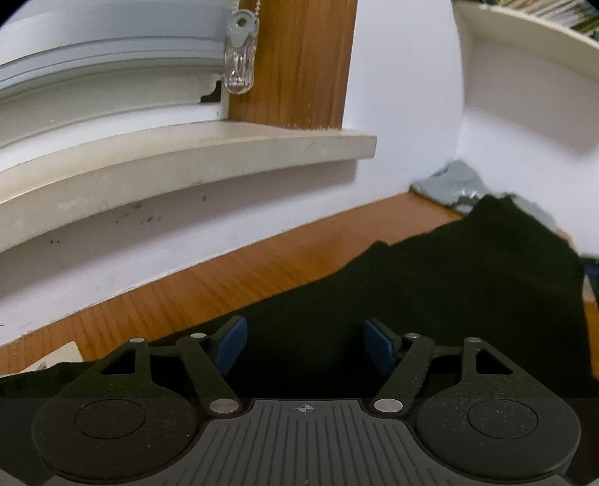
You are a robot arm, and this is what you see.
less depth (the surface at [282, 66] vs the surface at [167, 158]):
The surface at [167, 158]
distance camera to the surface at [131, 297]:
185 mm
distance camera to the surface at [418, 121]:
429 mm
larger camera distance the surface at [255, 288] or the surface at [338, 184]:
The surface at [338, 184]
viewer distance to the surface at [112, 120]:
192 mm
